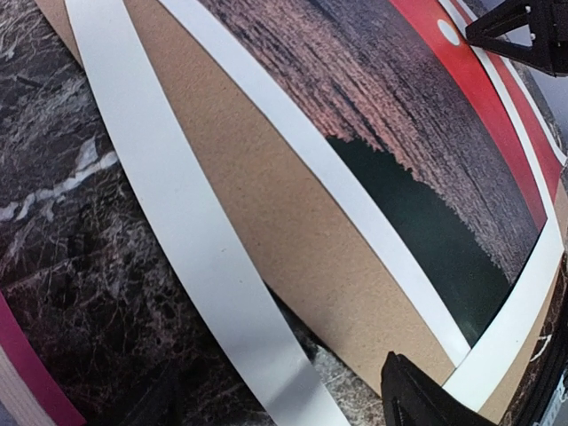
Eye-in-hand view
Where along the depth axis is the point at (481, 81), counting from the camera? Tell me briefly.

The estimated depth of the point at (481, 81) from the camera is 19.8cm.

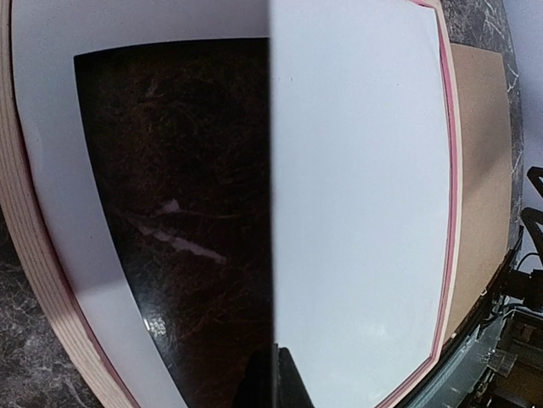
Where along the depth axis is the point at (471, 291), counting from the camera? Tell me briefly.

The estimated depth of the point at (471, 291) from the camera is 37.1cm.

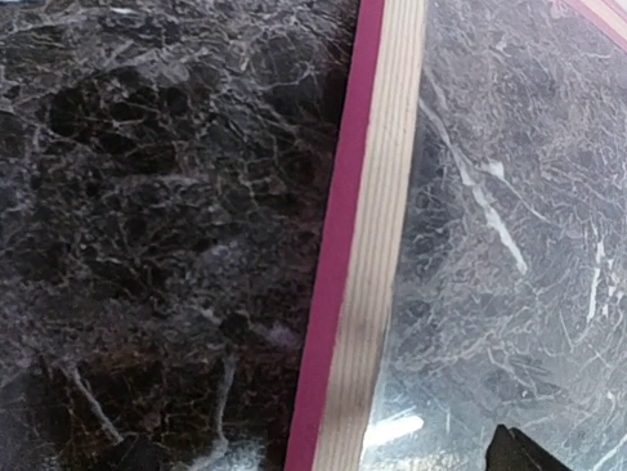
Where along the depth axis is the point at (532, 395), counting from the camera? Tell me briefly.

The estimated depth of the point at (532, 395) from the camera is 16.0cm.

